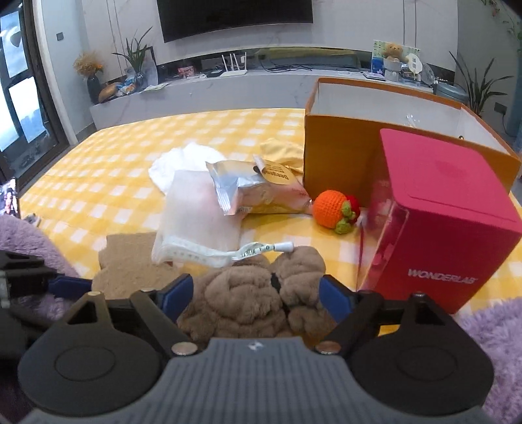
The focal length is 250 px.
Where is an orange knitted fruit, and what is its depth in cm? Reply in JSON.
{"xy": [327, 209], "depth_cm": 25.9}
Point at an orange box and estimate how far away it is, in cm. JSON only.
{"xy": [341, 137], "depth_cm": 24.2}
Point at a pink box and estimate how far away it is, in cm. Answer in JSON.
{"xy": [443, 224], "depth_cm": 12.3}
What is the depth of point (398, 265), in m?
0.161
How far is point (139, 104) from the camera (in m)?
1.884
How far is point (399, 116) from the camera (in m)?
0.368
